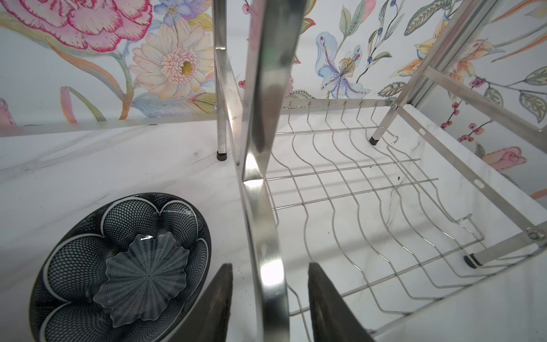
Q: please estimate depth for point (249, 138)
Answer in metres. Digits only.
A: 0.077
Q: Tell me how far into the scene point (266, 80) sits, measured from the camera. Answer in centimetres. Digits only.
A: 6.0
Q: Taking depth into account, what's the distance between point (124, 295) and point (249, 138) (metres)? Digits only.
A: 0.190
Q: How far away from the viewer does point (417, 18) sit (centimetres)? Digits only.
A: 43.3
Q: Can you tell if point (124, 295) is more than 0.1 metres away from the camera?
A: Yes
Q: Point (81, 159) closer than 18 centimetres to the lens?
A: No
